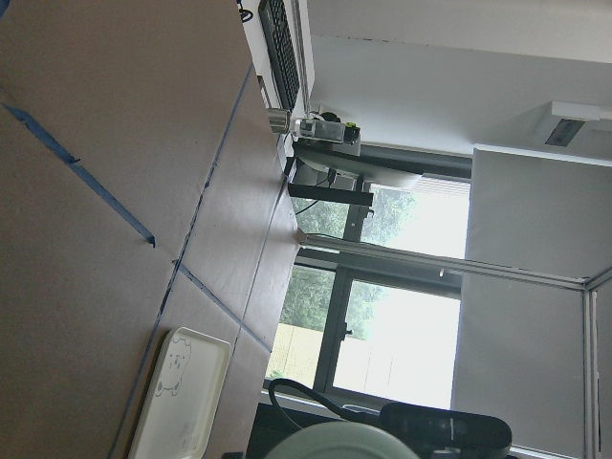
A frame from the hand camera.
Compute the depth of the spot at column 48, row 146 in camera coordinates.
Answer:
Roughly 37.2 centimeters from the viewpoint.
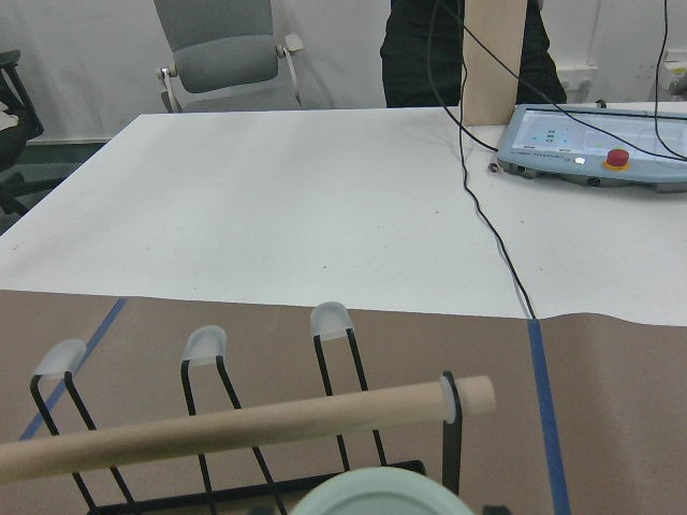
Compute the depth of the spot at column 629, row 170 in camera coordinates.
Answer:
Roughly 73.3 centimeters from the viewpoint.
